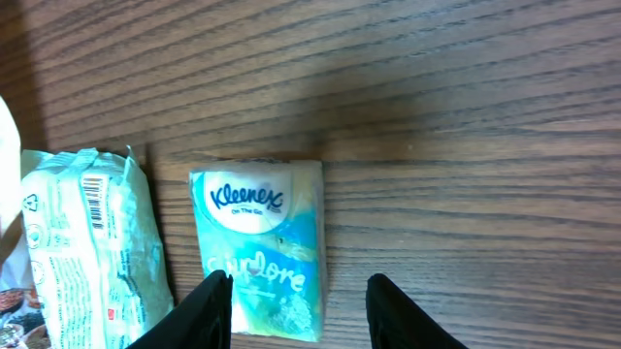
distance between the teal packet at (87, 241) and the small blue Kleenex tissue pack at (259, 241) (cm) = 9.2
the teal packet at (87, 241) or pixel (509, 218) in front = pixel (509, 218)
sensor-to-small blue Kleenex tissue pack at (259, 241) distance (cm) = 12.5
pixel (509, 218) / pixel (499, 237) distance (cm) = 0.9
pixel (450, 97) depth from viewpoint (cm) = 12.4
